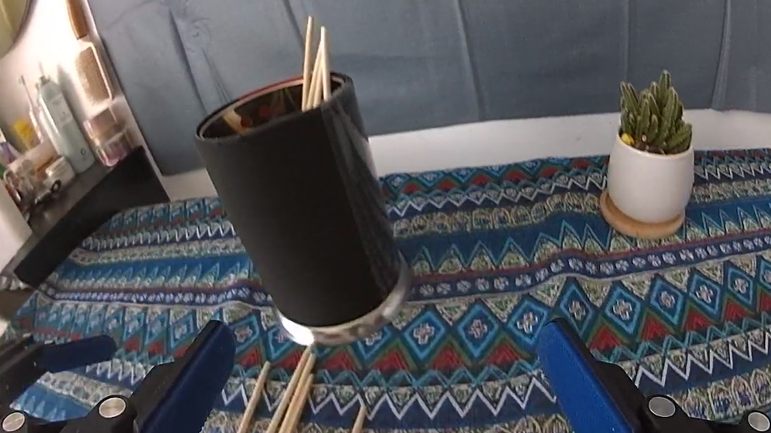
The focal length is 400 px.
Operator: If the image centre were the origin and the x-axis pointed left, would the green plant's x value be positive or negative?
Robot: Negative.
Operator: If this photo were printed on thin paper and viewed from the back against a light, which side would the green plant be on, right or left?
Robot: Left.
